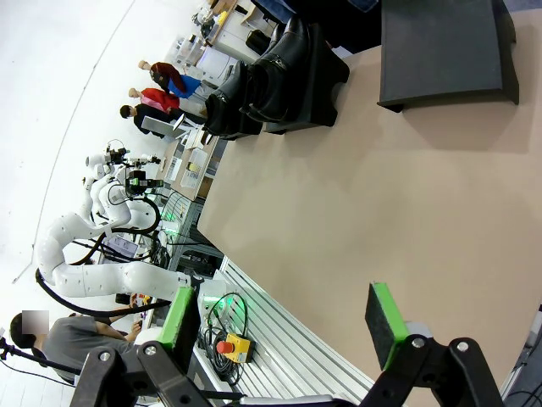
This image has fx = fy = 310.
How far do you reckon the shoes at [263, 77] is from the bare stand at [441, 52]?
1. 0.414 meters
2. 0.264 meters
1.
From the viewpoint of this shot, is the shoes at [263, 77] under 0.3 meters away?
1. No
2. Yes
1.
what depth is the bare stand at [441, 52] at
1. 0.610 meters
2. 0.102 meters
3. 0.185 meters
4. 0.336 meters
4.
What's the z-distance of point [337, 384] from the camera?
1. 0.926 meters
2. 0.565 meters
2.
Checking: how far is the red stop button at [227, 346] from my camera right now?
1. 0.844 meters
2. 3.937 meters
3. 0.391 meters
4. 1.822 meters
1.
